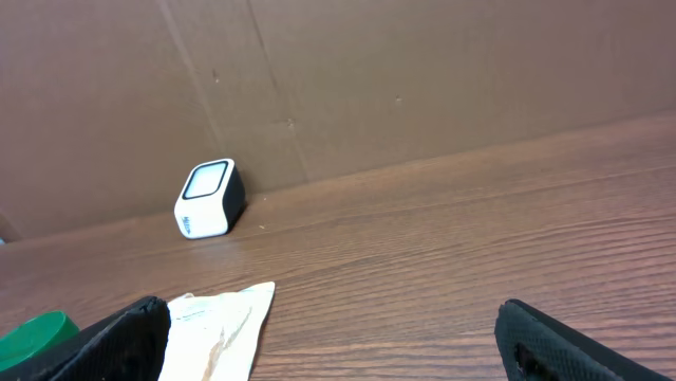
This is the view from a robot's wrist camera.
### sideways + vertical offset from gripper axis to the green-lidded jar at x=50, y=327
25.4 cm to the left, then 16.6 cm down

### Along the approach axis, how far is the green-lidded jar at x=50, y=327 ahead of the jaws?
Roughly 15.0 cm

